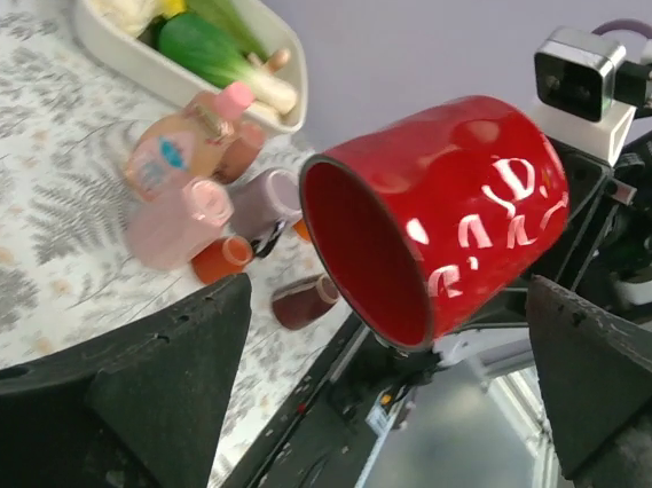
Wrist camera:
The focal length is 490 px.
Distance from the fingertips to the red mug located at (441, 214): 0.031 m.
